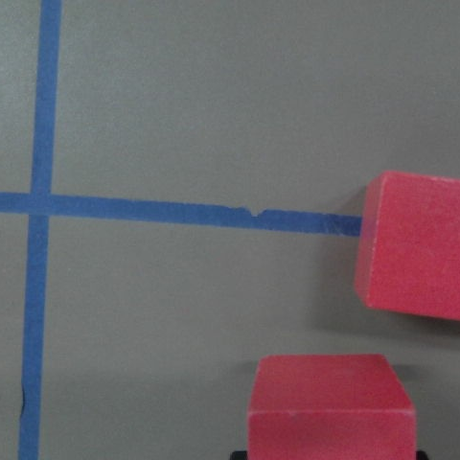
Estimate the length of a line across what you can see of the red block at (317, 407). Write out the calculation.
Physical size ≈ 5.0 cm
Edge pixels: (249, 407), (412, 407)
Apparent size = 412 - 249 = 163 px
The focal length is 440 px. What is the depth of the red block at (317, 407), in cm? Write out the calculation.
Distance = focal length × physical size / apparent size = 440 × 5.0 / 163 = 13.5 cm
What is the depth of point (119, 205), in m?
0.212
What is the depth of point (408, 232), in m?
0.159
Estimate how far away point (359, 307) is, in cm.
21.0
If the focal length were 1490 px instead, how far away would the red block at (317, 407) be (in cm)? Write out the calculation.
Distance = focal length × physical size / apparent size = 1490 × 5.0 / 163 = 45.7 cm
